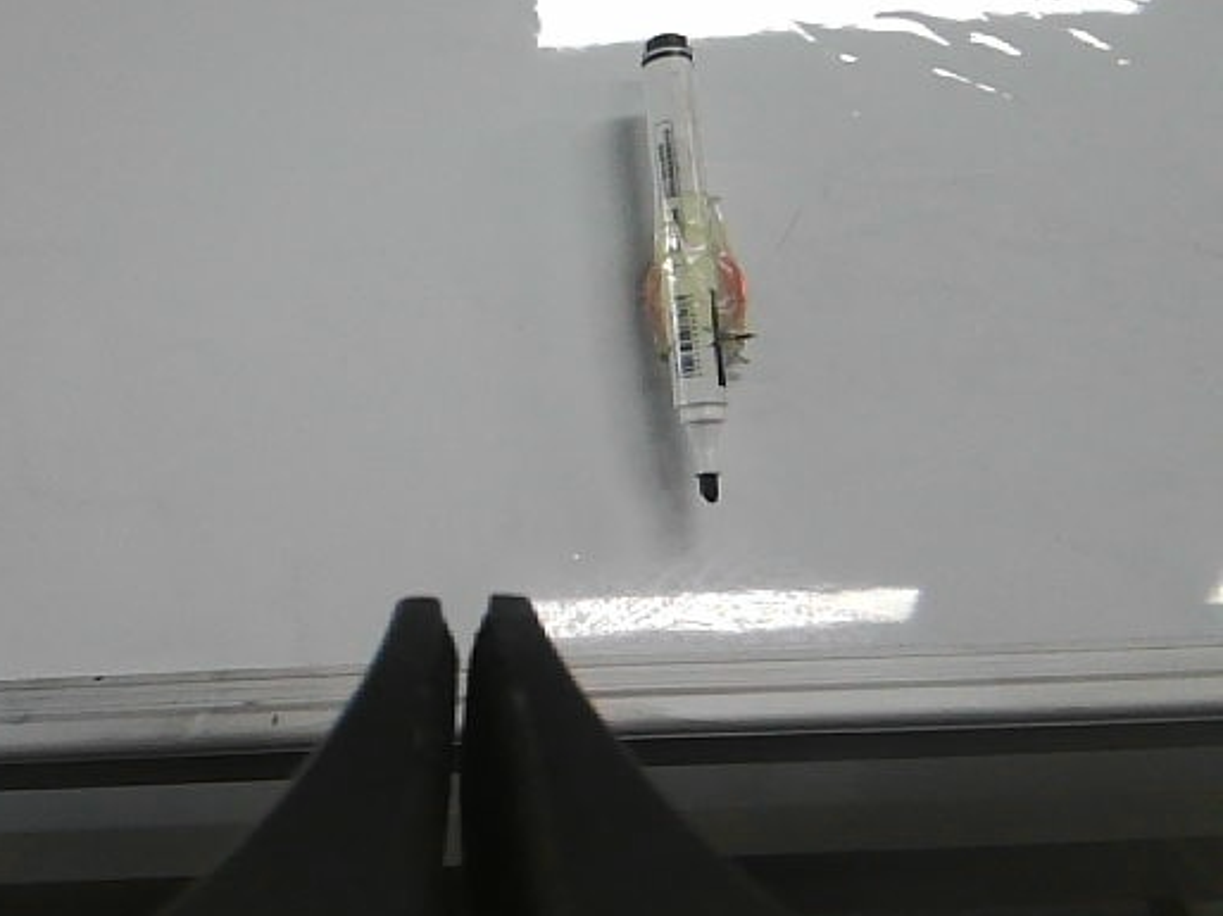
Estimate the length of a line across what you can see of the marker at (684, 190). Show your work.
True size ≈ 12.4 cm
Endpoints: (662, 34), (719, 434)
Size in pixels = √((719 − 662)² + (434 − 34)²) = 404 px
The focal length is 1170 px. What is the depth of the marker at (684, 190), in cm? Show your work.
Distance = focal length × true size / size in pixels = 1170 × 12.4 / 404 = 35.9 cm
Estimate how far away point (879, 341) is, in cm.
34.7
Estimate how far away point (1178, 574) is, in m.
0.330
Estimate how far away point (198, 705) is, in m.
0.315
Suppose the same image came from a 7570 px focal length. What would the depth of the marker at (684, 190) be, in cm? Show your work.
Distance = focal length × true size / size in pixels = 7570 × 12.4 / 404 = 232.3 cm
